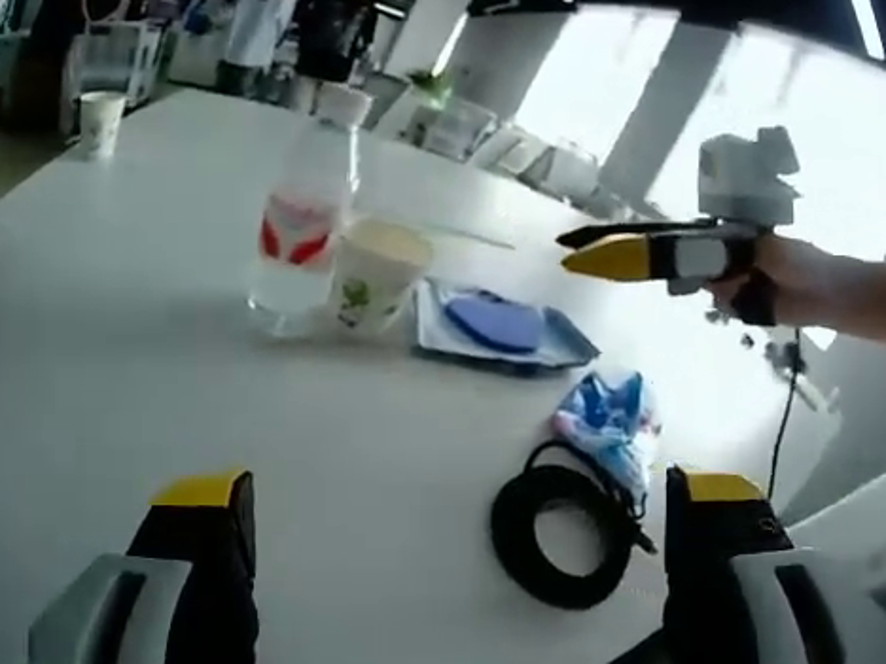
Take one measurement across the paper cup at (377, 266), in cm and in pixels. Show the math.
Actual span ≈ 9.0 cm
Edges: (347, 328), (398, 226)
Apparent span = √((398 - 347)² + (328 - 226)²) = 114 px
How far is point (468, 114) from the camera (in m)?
3.107
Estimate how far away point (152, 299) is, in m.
0.241
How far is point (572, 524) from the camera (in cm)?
23.9
